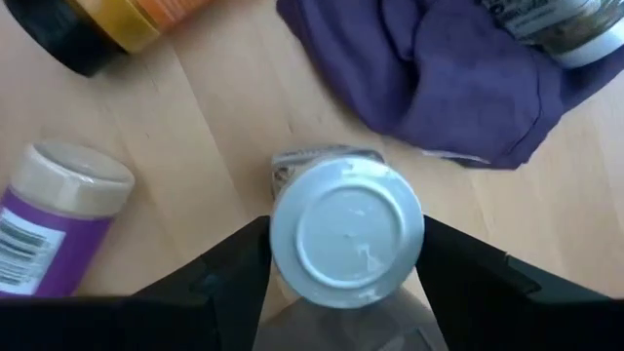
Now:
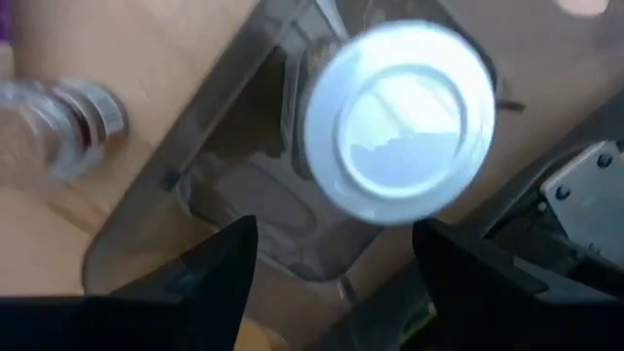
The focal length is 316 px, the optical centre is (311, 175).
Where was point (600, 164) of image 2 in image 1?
out of view
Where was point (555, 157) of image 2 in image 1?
out of view
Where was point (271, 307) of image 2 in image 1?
out of view
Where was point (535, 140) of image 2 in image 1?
out of view
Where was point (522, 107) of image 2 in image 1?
out of view
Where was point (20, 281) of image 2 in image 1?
out of view
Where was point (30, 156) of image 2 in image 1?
out of view
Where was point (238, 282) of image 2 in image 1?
on the gripper
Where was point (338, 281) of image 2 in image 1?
out of view
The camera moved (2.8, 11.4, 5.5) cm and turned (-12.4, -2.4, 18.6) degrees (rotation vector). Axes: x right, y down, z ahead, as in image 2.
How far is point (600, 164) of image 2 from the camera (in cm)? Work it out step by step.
In image 1: out of view, so can't triangulate
Depth ~ 18.9 cm
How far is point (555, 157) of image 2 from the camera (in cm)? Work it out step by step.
In image 1: out of view, so can't triangulate
Depth ~ 20.2 cm
